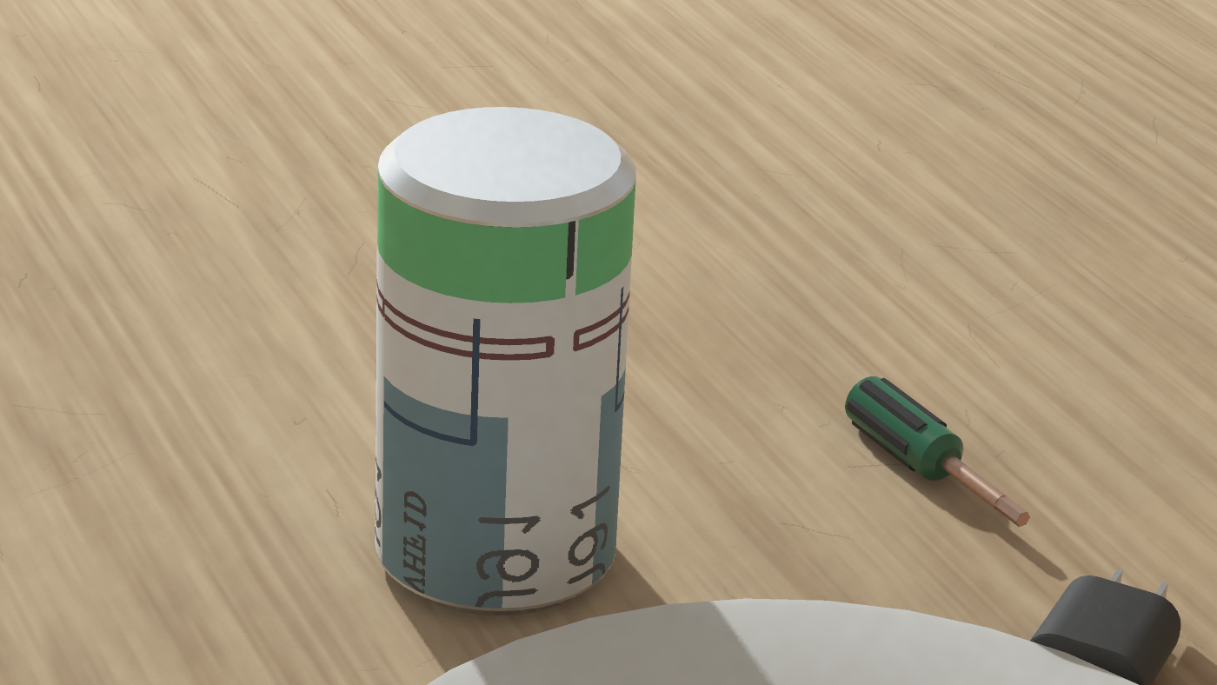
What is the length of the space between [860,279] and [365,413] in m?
0.186

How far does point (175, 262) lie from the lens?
0.948m

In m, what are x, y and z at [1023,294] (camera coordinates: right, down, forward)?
(0.136, -0.016, 0.955)

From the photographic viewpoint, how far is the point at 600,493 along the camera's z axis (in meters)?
0.769

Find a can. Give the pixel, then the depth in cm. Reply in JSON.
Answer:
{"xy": [501, 356], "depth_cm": 73.3}

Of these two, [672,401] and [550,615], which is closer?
[550,615]

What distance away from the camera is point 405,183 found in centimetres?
72.7

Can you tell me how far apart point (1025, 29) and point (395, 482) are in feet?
1.583

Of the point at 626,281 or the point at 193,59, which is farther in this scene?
the point at 193,59

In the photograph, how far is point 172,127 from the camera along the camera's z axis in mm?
1042

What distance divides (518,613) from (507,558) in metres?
0.020

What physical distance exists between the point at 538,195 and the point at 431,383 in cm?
5.9

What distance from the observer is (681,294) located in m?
0.944

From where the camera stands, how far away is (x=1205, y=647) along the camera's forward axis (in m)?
0.776

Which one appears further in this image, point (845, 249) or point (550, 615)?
point (845, 249)

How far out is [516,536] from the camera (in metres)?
0.759

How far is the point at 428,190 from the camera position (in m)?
0.722

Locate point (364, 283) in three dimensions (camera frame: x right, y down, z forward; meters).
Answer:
(-0.079, -0.019, 0.941)
